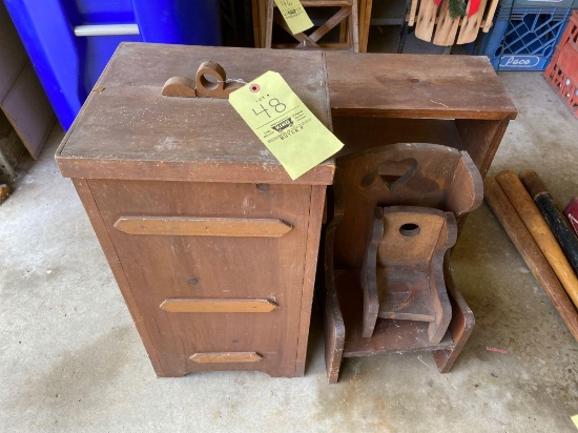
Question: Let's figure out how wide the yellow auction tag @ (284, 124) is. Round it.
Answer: 9 cm

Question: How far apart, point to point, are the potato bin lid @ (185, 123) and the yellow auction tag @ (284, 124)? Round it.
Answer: 16 cm

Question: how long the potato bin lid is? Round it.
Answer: 41 cm

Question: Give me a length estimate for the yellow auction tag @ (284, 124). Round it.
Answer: 16 cm

